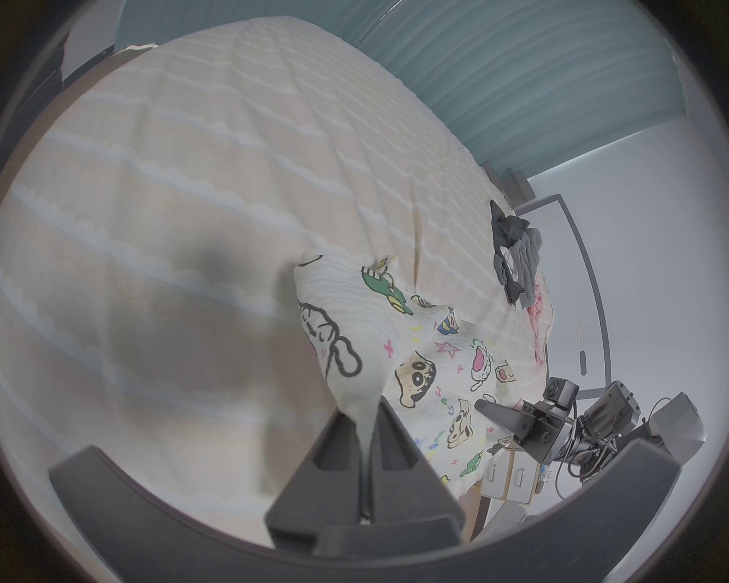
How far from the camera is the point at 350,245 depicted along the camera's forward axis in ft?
0.676

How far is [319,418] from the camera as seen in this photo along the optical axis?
142 mm

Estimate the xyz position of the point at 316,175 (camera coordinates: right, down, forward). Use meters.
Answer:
(-0.054, -0.133, 0.201)

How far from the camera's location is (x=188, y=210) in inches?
4.58

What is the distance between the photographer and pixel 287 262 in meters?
0.160

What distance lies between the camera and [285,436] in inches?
4.80

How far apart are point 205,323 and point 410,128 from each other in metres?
0.630

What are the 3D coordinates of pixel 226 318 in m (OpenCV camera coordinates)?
(-0.097, 0.019, 0.121)

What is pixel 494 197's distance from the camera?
889 millimetres

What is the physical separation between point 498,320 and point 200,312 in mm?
582

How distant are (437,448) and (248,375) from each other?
0.501 ft

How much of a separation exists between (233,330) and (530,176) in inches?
90.86

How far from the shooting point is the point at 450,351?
156 mm

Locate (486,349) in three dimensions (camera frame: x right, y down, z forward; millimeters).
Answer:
(129, 61, 182)

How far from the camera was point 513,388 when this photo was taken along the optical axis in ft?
0.572

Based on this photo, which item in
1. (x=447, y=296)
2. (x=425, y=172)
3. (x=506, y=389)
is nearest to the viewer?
(x=506, y=389)

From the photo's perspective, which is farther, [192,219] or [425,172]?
[425,172]

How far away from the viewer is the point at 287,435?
12.3cm

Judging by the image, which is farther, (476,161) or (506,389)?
(476,161)

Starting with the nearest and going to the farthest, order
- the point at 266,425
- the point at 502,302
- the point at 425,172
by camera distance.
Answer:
1. the point at 266,425
2. the point at 425,172
3. the point at 502,302

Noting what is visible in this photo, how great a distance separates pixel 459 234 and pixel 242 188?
0.424 meters

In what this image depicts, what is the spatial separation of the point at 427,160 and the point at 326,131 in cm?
31.1

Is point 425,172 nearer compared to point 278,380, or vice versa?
point 278,380
